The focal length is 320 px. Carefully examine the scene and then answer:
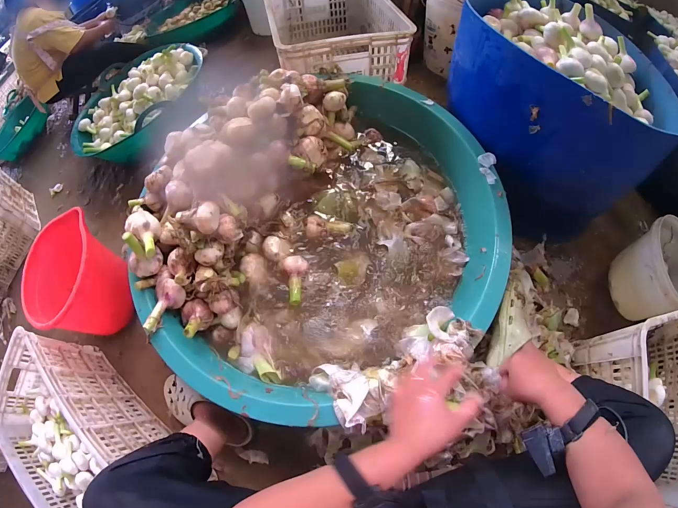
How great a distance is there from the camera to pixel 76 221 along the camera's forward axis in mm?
544

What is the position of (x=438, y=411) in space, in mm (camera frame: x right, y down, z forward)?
(112, 176, 319)

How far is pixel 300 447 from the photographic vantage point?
1.963 feet

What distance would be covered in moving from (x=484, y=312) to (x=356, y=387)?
240mm

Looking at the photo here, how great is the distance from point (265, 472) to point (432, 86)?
1241 millimetres

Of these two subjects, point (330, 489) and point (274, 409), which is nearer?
point (330, 489)

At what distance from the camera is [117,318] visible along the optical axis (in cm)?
63.3

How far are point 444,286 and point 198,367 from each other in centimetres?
48.1

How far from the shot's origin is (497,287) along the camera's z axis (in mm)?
503

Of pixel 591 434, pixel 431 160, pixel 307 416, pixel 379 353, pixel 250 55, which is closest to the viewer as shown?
pixel 591 434

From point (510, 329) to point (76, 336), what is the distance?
1149 millimetres

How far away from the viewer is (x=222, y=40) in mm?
1185

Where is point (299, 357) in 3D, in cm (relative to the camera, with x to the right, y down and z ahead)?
(-7.1, 18.4, 55.4)

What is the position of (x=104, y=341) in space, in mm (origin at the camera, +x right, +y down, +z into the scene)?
(-653, 236, 697)

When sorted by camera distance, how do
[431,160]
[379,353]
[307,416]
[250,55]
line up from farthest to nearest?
[250,55] → [431,160] → [379,353] → [307,416]

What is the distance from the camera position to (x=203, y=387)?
1.511ft

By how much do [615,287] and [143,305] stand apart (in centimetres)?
116.0

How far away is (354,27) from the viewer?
107.1 cm

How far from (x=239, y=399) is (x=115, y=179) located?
3.081 feet

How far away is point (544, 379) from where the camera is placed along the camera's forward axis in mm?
337

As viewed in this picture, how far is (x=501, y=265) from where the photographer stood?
51.7cm

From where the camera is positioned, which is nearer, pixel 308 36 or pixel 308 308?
pixel 308 308

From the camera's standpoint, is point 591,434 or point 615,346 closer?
point 591,434
